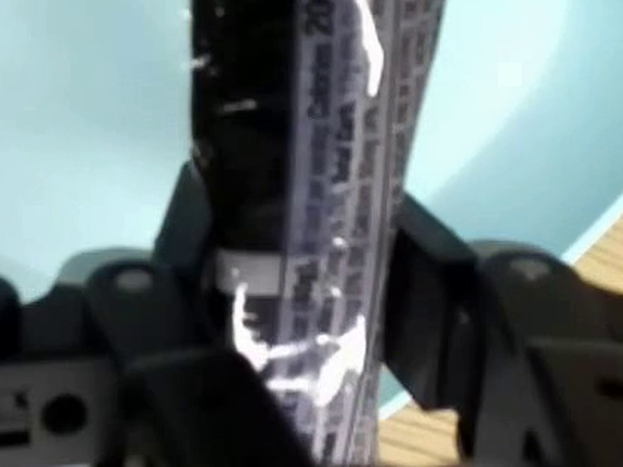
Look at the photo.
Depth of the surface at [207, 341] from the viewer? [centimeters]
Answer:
11.3 cm.
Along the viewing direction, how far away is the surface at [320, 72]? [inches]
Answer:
5.3 in or so.
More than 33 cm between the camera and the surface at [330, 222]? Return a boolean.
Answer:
False
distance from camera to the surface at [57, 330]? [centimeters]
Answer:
12.3 cm or so.
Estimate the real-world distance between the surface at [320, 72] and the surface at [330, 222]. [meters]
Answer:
Approximately 0.020 m.
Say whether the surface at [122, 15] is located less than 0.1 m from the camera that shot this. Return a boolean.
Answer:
False
